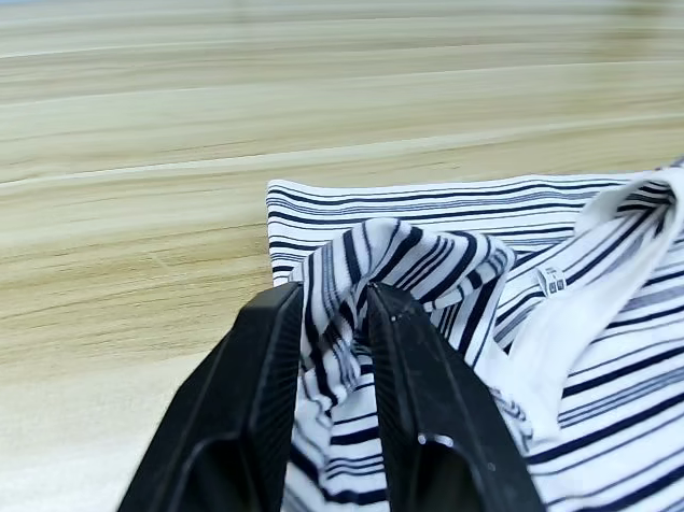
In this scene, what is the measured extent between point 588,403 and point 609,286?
0.060 metres

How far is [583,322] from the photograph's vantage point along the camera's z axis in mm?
141

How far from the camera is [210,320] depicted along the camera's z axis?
0.150 metres

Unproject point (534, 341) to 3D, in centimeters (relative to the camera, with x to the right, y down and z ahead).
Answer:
(8.1, 3.6, 13.5)

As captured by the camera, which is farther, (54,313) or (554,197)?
(554,197)

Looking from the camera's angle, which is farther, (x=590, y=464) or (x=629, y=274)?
(x=629, y=274)

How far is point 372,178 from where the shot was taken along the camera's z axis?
22.9 cm

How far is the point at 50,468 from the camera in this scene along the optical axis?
10.8 centimetres

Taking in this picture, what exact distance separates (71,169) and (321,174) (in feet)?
0.566

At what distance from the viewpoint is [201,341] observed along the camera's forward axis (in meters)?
0.142

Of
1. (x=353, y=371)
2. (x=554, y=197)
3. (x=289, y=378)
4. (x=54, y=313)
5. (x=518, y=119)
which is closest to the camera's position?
(x=289, y=378)

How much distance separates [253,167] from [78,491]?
195 mm

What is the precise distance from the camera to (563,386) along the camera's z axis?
127 mm

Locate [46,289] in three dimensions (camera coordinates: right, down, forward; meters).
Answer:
(-0.145, 0.017, 0.160)

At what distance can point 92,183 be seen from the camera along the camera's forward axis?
0.219 m

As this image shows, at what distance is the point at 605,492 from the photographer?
0.106m

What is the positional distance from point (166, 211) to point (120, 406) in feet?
0.385

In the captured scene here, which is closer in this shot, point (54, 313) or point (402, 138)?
point (54, 313)

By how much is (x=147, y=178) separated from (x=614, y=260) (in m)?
0.282

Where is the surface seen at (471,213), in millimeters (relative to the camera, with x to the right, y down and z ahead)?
(80, -26, 202)

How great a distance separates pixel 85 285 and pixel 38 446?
0.076 metres

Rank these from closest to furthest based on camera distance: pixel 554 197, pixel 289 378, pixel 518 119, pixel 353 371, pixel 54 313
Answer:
pixel 289 378 → pixel 353 371 → pixel 54 313 → pixel 554 197 → pixel 518 119

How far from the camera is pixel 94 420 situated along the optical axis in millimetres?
120
